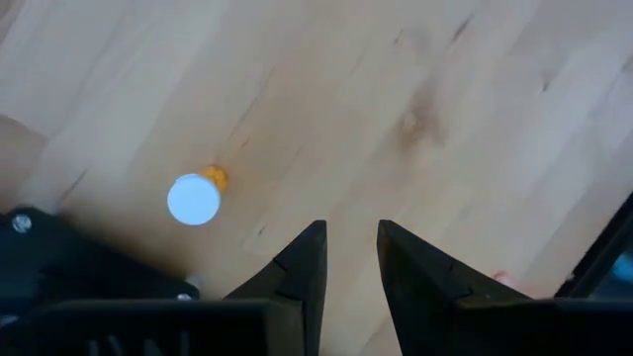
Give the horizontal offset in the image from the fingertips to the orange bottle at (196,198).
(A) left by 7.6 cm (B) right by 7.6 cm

A

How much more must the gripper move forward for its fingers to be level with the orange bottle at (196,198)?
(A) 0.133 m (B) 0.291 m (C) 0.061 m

C

